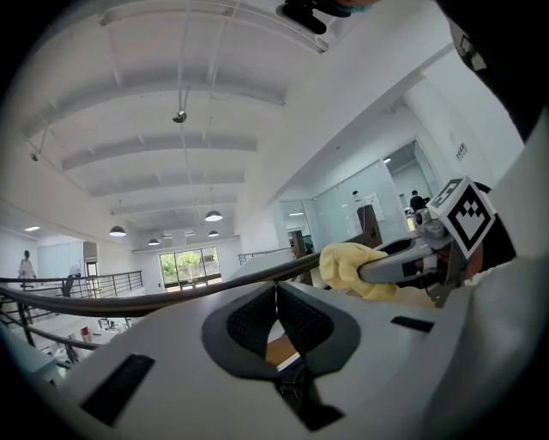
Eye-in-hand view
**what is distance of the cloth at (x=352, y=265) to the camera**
0.16 m

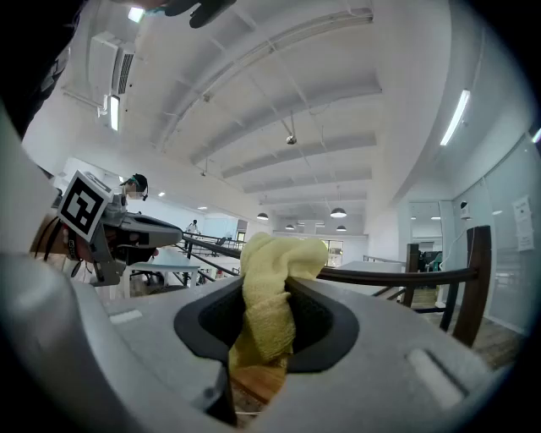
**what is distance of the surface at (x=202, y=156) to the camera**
3.78 m

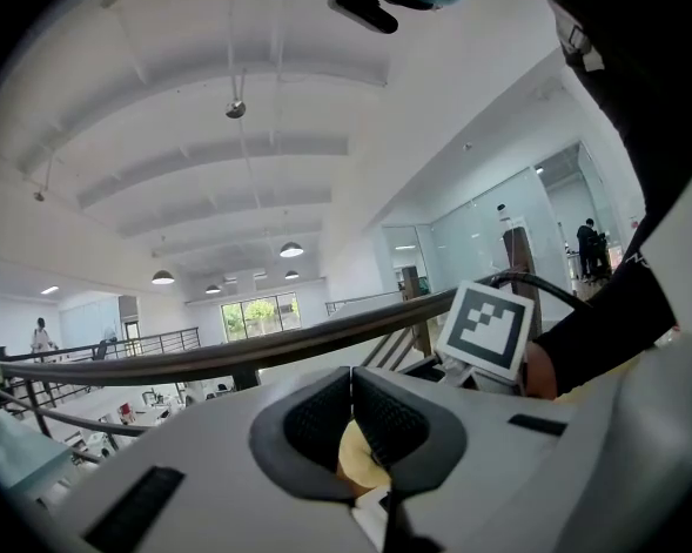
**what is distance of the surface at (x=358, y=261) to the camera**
4.01 m

